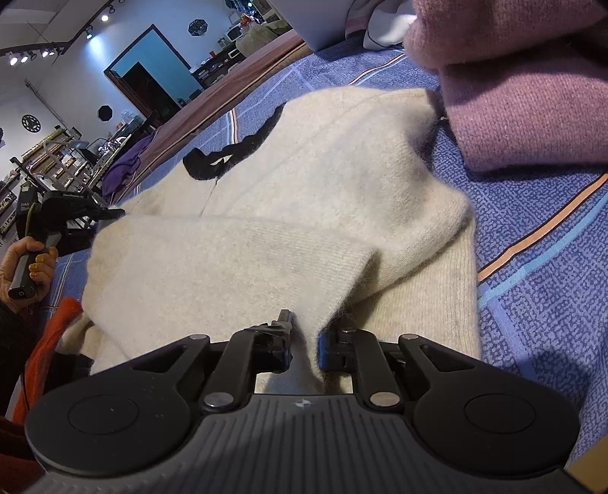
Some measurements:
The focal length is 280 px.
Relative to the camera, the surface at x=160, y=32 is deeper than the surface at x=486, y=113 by 305.4 cm.
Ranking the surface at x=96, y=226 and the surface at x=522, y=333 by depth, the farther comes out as the surface at x=96, y=226.
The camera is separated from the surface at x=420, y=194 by 13.9 cm.
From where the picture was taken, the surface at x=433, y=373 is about 6.3 cm away.
